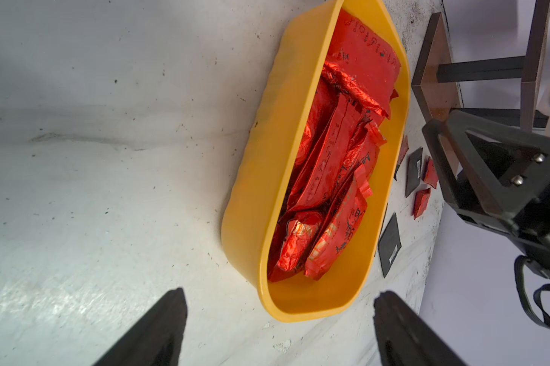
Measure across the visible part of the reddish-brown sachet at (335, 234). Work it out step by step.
Actual size ~ 10.9 cm
Opposite edges: (315, 279), (365, 172)
Size in pixels = sqrt((365 - 315)**2 + (279 - 172)**2) = 118 px
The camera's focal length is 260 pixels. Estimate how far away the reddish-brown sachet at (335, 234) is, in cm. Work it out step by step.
Depth = focal length * actual size / size in pixels = 260 * 10.9 / 118 = 24.0 cm
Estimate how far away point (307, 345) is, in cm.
31.5
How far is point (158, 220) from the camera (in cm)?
16.8
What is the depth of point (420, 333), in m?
0.075
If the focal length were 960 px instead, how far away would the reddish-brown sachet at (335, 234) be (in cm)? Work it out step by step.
Depth = focal length * actual size / size in pixels = 960 * 10.9 / 118 = 88.7 cm
